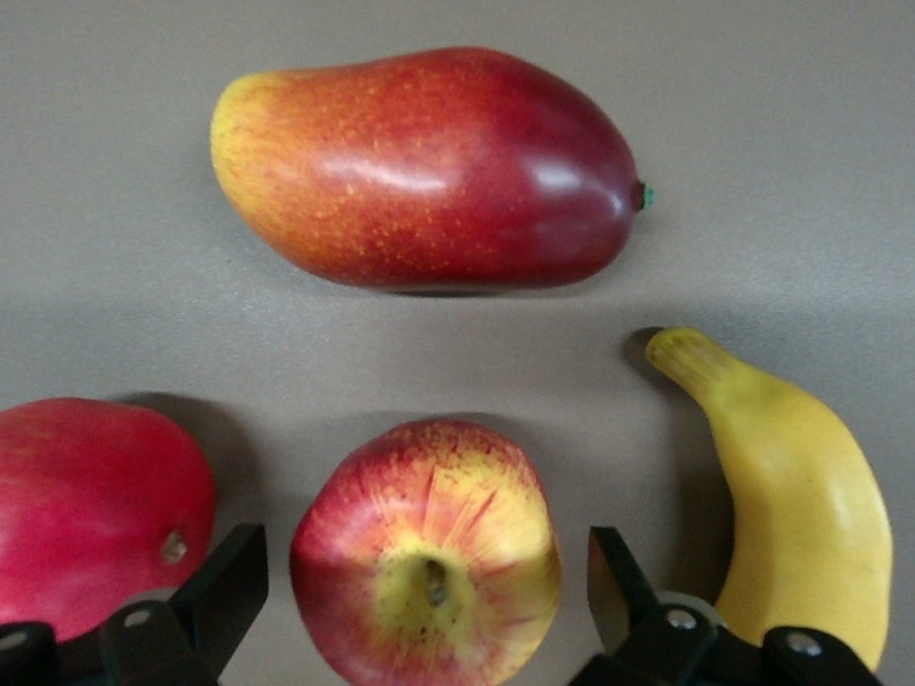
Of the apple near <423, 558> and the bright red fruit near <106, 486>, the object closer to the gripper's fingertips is the apple.
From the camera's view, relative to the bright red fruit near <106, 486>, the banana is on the right.
